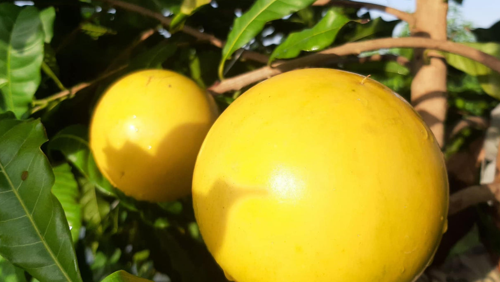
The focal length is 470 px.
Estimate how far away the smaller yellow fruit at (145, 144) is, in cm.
23.8
